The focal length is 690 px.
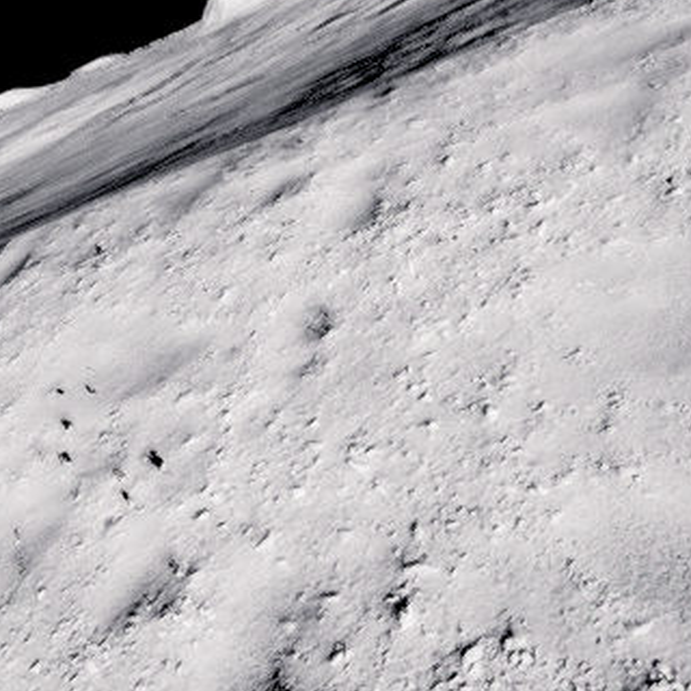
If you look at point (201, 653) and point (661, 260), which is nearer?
point (201, 653)

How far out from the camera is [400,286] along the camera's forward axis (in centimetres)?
548

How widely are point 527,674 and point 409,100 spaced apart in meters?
6.29

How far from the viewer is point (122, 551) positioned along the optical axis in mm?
4330

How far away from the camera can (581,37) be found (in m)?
8.01

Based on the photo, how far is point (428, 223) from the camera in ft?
19.4

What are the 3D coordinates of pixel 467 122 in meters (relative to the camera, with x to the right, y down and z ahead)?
(1.10, -2.15, 6.98)

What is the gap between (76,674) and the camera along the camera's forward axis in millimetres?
3744

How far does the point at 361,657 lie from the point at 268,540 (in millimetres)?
915

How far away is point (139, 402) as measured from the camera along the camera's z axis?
17.4 feet

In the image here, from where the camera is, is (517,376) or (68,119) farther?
(68,119)

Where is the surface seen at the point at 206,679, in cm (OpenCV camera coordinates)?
(-74, 174, 353)

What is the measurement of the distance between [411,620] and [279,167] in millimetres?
5142

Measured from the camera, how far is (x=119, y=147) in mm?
14883

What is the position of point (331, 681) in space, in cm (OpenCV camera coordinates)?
(-9, 161, 336)

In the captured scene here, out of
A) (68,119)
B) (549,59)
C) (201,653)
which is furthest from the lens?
(68,119)

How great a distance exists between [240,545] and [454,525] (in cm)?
125

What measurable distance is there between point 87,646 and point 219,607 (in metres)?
0.86

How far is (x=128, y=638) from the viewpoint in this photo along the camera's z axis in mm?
3832

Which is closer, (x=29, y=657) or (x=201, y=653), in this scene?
(x=201, y=653)

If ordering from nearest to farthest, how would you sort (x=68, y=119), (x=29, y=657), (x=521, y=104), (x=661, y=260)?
(x=29, y=657)
(x=661, y=260)
(x=521, y=104)
(x=68, y=119)

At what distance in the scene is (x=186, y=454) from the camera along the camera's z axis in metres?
4.82

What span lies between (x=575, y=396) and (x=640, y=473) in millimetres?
610
